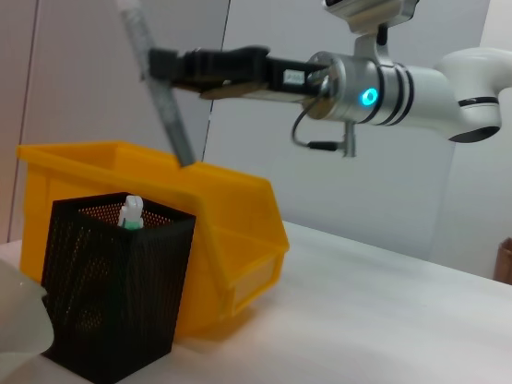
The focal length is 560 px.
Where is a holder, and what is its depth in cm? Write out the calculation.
Position in the image: (112, 295)
Endpoints: (42, 276), (179, 300)
Span in the image = √((179 - 42)² + (300 - 276)²) = 139 px
Physical span ≈ 9.7 cm
Depth = focal length · physical span / span in the image = 560 · 9.7 / 139 = 39.1 cm
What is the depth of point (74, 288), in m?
0.38
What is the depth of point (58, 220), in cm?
38.0
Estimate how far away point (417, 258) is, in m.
0.88
